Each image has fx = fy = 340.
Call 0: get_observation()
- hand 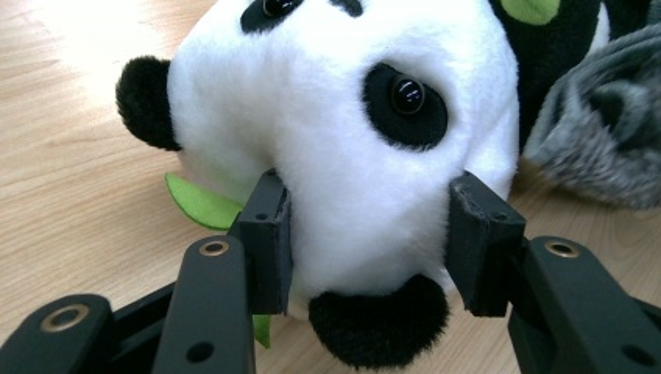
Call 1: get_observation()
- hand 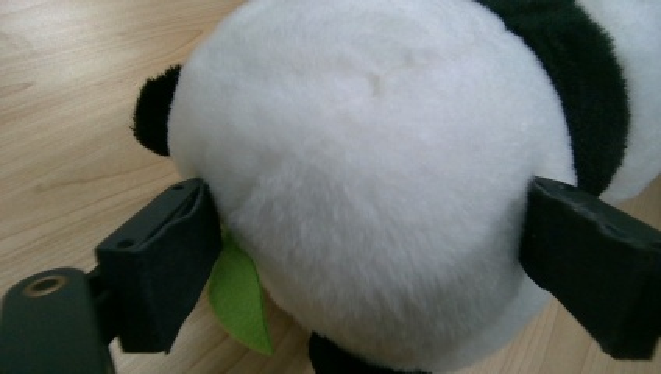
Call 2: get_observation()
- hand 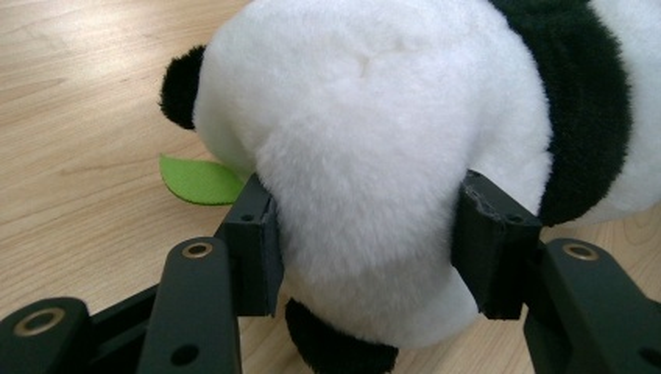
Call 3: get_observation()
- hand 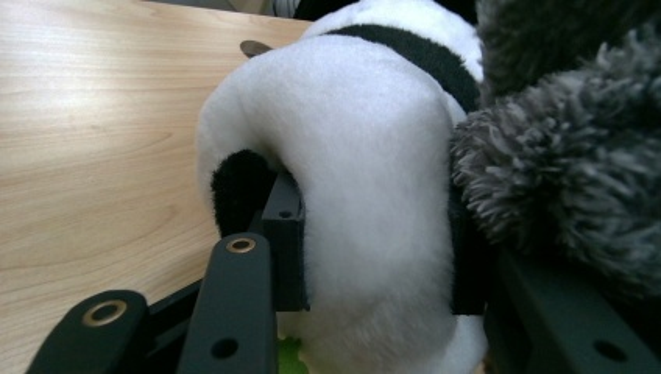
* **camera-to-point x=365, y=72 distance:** 0.08 m
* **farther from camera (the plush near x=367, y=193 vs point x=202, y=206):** point x=202, y=206
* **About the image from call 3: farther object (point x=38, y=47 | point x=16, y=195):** point x=38, y=47
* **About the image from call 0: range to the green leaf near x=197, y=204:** 0.13 m
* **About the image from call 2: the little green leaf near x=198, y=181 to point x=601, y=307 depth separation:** 0.11 m
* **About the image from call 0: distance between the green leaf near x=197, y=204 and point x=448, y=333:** 0.12 m
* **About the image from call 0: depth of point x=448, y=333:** 0.15 m
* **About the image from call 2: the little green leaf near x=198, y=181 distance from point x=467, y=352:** 0.15 m
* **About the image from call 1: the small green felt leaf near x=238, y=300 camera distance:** 0.10 m
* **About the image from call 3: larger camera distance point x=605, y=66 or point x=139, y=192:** point x=139, y=192
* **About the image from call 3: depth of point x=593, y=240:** 0.06 m
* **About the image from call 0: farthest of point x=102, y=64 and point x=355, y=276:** point x=102, y=64
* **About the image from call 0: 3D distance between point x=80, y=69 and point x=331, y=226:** 0.19 m
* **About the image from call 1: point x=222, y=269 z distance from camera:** 0.10 m
